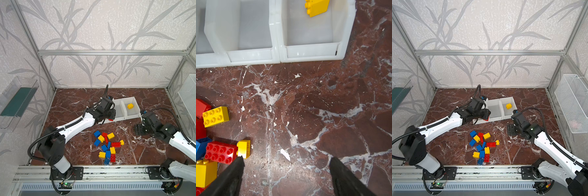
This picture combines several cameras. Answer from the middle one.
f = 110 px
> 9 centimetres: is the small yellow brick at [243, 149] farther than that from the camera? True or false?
true
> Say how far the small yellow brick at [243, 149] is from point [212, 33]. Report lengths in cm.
21.5 centimetres
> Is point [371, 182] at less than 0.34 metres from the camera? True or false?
true
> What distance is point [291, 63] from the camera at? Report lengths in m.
0.250 metres
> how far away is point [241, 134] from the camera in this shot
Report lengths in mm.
240 millimetres
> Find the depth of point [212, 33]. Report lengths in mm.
188 millimetres
